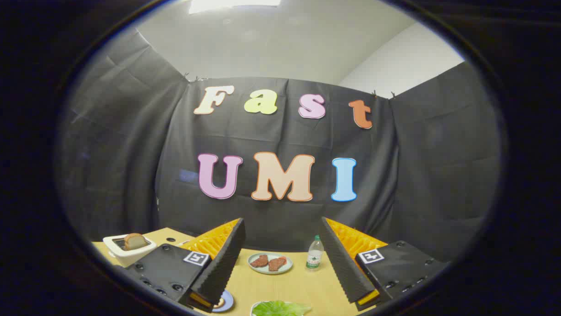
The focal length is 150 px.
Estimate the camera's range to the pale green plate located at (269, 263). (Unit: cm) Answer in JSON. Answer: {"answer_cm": 52.1}
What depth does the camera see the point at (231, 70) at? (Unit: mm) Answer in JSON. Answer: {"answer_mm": 2245}
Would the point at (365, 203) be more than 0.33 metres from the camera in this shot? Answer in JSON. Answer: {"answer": true}
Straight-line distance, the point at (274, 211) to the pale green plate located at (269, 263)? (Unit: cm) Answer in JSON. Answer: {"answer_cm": 35.8}
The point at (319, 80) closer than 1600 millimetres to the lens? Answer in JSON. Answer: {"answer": false}
